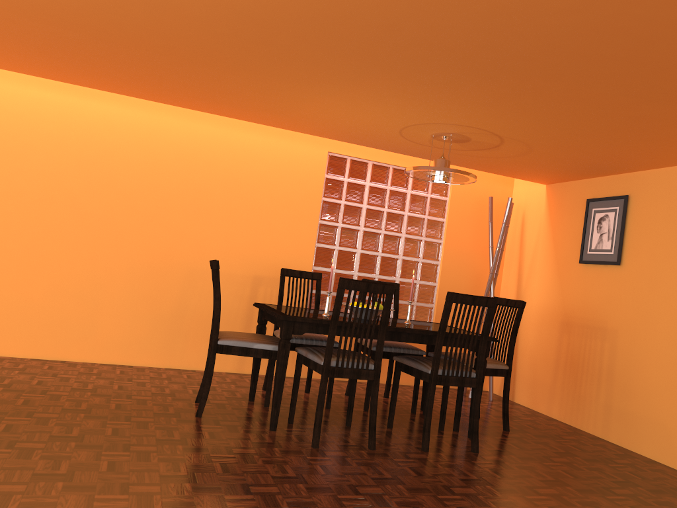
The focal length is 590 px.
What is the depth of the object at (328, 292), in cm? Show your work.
Endpoints: (333, 258), (324, 316)
Real span ≈ 32.0 cm
Span in pixels = sqrt((333 - 324)^2 + (316 - 258)^2) = 59 px
Depth = focal length * real span / span in pixels = 590 * 32.0 / 59 = 320.0 cm
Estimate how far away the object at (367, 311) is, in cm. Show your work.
Endpoints: (346, 309), (382, 311)
Real span ≈ 21.1 cm
Span in pixels = sqrt((382 - 346)^2 + (311 - 309)^2) = 36 px
Depth = focal length * real span / span in pixels = 590 * 21.1 / 36 = 345.8 cm
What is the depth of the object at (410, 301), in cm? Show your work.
Endpoints: (415, 271), (407, 325)
Real span ≈ 32.6 cm
Span in pixels = sqrt((415 - 407)^2 + (325 - 271)^2) = 55 px
Depth = focal length * real span / span in pixels = 590 * 32.6 / 55 = 349.7 cm
